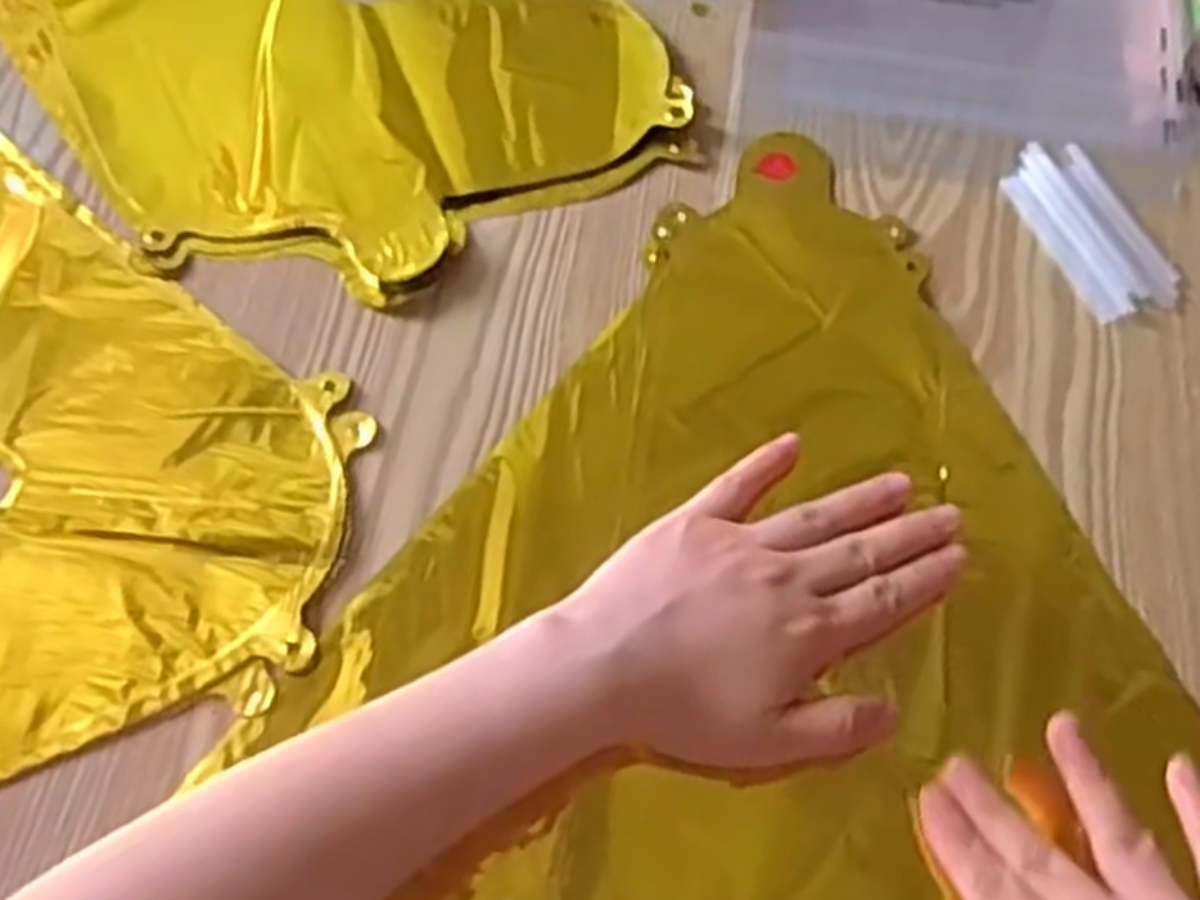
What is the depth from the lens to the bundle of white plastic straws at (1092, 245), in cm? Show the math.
Edge pixels: (1027, 144), (1159, 312)
Actual span across the line of sight: about 9.2 cm
Span in the image = sqrt((1159 - 1027)^2 + (312 - 144)^2) = 214 px
Focal length: about 1180 px
Depth = focal length * actual span / span in the image = 1180 * 9.2 / 214 = 50.7 cm
